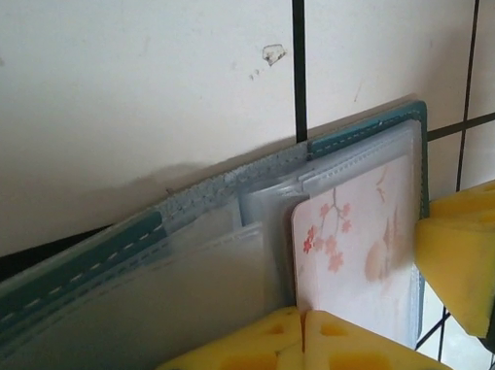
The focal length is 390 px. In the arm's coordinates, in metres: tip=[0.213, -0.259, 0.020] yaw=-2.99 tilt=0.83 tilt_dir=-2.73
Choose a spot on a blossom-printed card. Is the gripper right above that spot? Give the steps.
Blossom-printed card: at (356, 247)
Going straight down, the gripper lands at: (283, 319)
Error right in the picture ≈ 0.027 m
Error up in the picture ≈ 0.012 m
Picture right, in the arm's axes = (cos(yaw), sin(yaw)) = (cos(-2.99), sin(-2.99)) = (-0.989, -0.151)
Picture up, in the arm's axes = (-sin(yaw), cos(yaw)) = (0.151, -0.989)
Move = error right × picture right + error up × picture up = 0.027 × (-0.989, -0.151) + 0.012 × (0.151, -0.989) = (-0.025, -0.016) m
Goal = tip + move = (0.213, -0.259) + (-0.025, -0.016) = (0.188, -0.275) m
Length of the move = √((-0.025)² + (-0.016)²) = 0.030 m
Lined up (within 0.02 m)? 0.030 ≥ 0.02, so no
